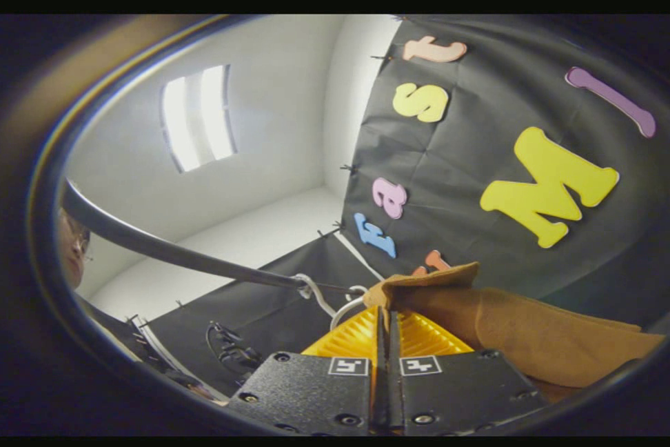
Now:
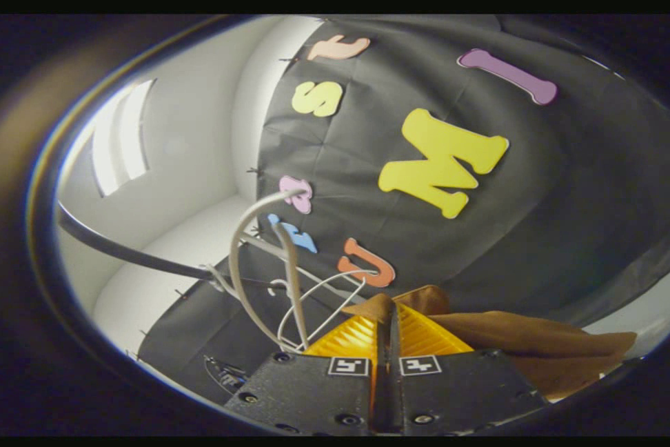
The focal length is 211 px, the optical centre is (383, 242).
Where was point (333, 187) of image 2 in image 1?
[430, 197]
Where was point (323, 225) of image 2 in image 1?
[410, 232]
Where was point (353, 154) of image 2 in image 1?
[458, 167]
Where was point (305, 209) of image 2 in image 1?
[394, 214]
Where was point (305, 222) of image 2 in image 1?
[392, 226]
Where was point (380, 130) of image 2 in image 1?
[489, 144]
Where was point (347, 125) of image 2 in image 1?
[453, 135]
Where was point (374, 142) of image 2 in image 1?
[482, 157]
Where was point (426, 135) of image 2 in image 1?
[538, 157]
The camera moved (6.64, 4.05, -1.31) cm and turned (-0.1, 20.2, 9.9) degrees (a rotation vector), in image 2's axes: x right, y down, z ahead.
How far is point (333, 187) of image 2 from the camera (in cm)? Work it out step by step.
In image 1: (430, 197)
Lens distortion: too large to triangulate
Estimated depth ≈ 71.3 cm
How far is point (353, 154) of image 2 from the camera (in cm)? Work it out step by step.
In image 1: (458, 167)
Lens distortion: too large to triangulate
Estimated depth ≈ 58.8 cm
